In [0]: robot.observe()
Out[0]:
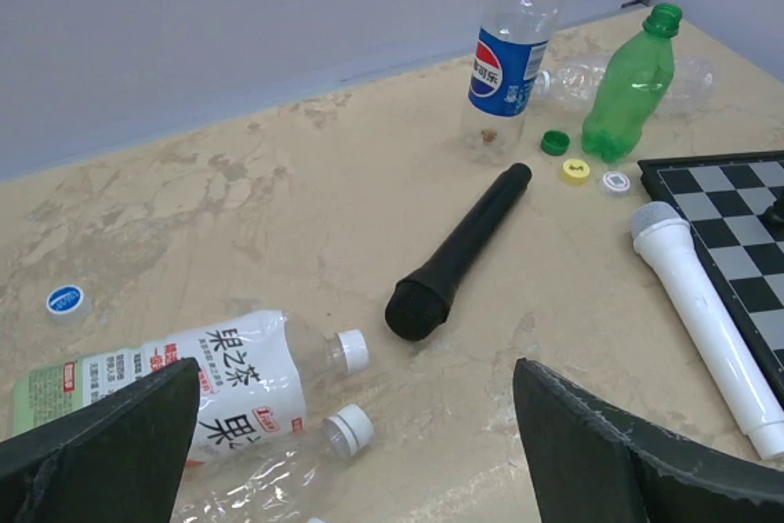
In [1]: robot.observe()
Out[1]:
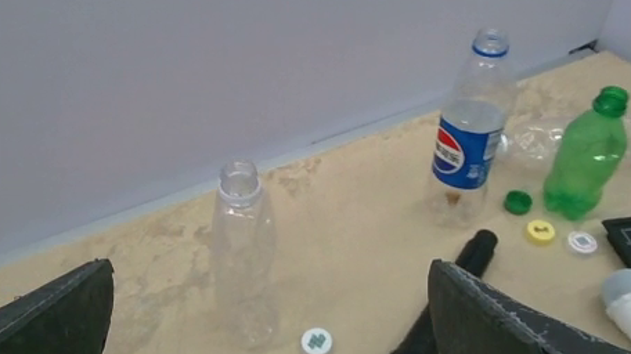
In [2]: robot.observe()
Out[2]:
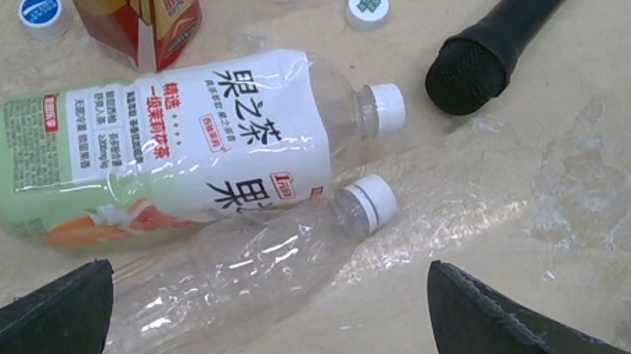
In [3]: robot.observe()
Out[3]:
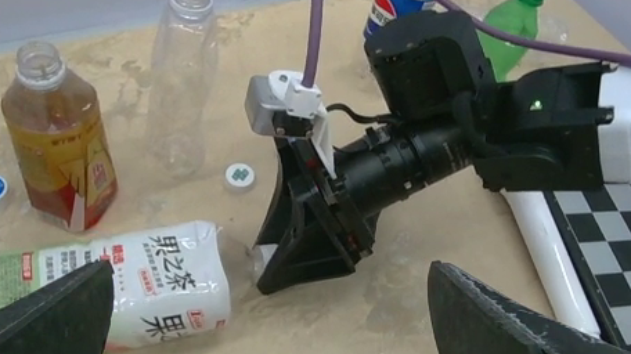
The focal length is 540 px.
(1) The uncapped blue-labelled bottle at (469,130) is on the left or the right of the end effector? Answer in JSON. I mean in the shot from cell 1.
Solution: {"answer": "right"}
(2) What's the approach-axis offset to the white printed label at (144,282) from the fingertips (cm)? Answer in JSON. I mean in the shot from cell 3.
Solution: {"answer_cm": 12.6}
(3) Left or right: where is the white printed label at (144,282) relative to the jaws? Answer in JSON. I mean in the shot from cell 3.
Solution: {"answer": "left"}
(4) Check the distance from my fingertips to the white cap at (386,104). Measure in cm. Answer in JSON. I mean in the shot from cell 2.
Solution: {"answer_cm": 18.5}
